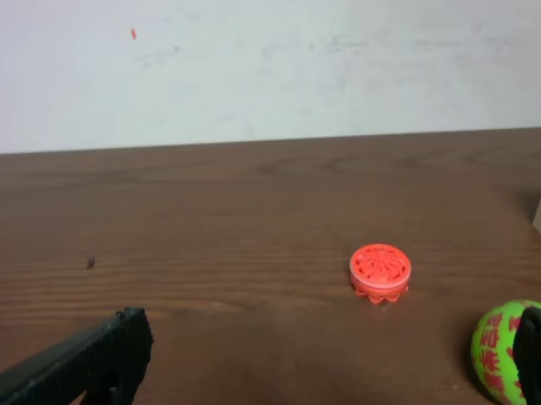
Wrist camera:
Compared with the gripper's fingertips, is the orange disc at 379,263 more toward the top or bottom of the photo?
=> top
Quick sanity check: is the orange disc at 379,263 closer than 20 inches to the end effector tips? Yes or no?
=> yes
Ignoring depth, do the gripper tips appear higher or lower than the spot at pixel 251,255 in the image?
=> lower
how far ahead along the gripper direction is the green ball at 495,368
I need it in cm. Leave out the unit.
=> 8.7
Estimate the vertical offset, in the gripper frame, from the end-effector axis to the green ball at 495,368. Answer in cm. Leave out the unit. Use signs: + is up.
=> -12.2
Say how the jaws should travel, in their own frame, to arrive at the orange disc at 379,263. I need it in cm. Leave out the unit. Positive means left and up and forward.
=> [-4.5, -12.9, 20.1]
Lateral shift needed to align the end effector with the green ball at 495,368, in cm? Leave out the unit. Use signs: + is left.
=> -10.0
